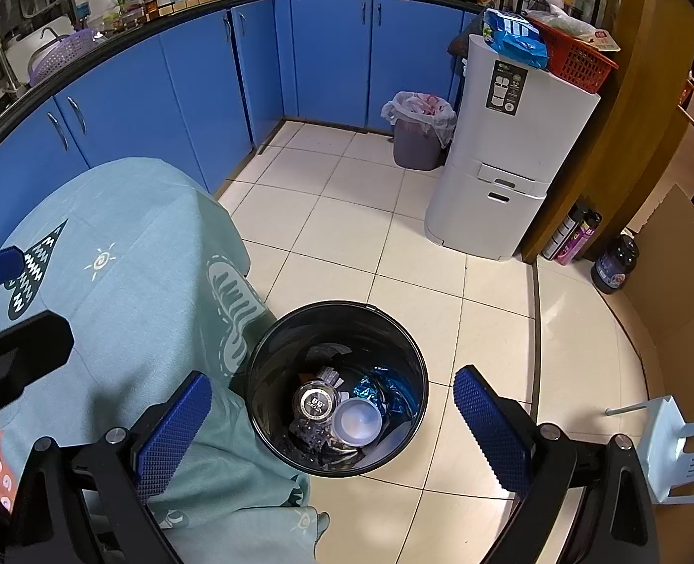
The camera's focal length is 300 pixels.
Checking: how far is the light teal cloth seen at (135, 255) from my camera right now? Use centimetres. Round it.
26 cm
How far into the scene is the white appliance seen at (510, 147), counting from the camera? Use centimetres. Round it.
66 cm
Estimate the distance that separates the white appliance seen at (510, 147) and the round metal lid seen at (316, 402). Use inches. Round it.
30 in
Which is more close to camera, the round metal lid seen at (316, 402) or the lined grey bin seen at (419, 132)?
the round metal lid
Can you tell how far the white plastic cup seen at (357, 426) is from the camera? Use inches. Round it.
20 in
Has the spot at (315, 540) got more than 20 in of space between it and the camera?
no
